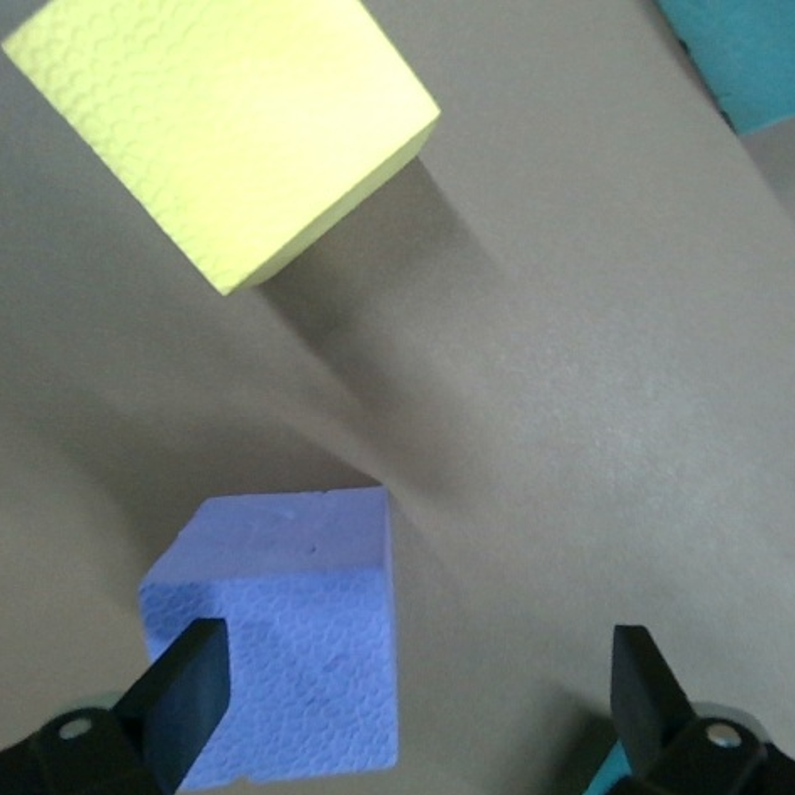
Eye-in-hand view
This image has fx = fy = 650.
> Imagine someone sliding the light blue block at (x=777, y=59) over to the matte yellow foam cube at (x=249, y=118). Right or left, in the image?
Left
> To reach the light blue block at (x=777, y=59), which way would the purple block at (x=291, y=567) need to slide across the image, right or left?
Right
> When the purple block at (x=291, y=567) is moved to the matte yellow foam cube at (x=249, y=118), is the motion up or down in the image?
Up
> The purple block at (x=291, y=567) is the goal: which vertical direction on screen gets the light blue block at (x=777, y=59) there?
Down
